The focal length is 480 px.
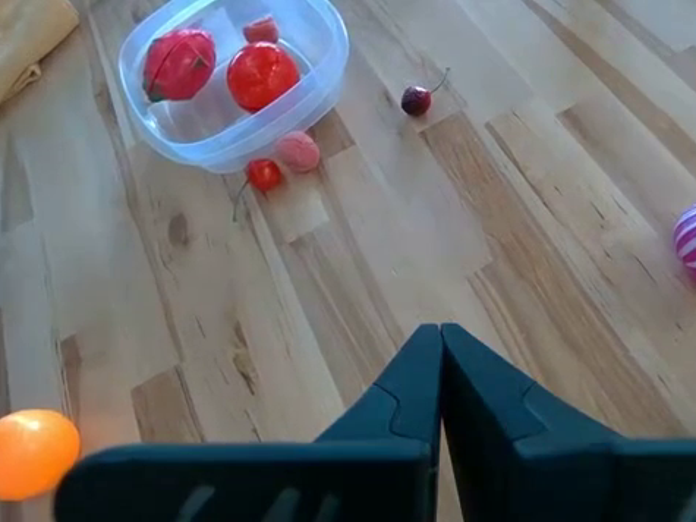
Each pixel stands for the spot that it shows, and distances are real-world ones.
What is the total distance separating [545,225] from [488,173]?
0.06m

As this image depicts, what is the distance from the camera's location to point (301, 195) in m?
0.37

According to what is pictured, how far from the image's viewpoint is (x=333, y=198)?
0.36 metres

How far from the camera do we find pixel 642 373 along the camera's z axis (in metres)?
0.26

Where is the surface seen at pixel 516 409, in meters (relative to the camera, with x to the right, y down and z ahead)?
(0.024, 0.021, 0.064)

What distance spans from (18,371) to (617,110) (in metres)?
0.48

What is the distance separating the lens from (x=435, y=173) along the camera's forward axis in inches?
13.64

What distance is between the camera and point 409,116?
373mm

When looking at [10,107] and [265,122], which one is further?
[10,107]

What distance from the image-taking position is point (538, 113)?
34.3cm

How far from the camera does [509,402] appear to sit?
0.07 m

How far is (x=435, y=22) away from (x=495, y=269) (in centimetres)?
23.4

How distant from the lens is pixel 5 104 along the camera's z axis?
51.6 cm

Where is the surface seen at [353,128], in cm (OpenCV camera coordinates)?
(0.6, -10.6, 38.3)

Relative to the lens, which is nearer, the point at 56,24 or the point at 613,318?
the point at 613,318

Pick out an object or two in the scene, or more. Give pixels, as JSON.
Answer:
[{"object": "clear round tupperware", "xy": [233, 74]}]

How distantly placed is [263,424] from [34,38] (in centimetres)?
48.5

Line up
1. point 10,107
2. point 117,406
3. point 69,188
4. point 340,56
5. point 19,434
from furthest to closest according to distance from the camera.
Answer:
point 10,107 > point 69,188 > point 340,56 > point 117,406 > point 19,434
